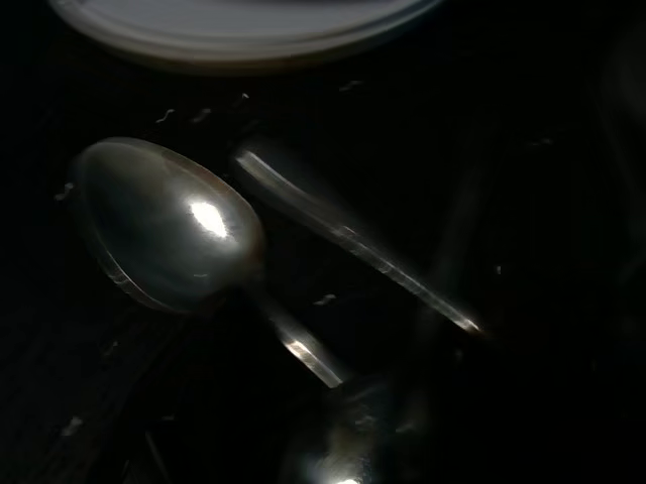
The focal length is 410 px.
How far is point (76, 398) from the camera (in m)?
0.10
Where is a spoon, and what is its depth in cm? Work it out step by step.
Pixel: (133, 187)
Edge pixels: (189, 312), (245, 200)
Span in the image = √((245 − 189)² + (312 − 200)²) = 125 px
Physical span ≈ 3.3 cm
Depth = focal length × physical span / span in the image = 410 × 3.3 / 125 = 10.8 cm
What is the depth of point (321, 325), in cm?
10.2
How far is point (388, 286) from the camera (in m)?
0.11
